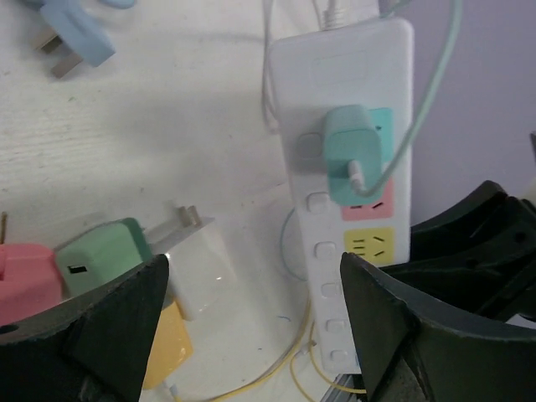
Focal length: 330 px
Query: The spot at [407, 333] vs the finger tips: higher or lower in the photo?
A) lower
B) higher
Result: A) lower
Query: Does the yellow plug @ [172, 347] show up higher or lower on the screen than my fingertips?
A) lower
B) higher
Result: A) lower
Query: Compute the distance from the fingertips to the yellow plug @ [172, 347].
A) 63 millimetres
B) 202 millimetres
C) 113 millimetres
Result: C) 113 millimetres
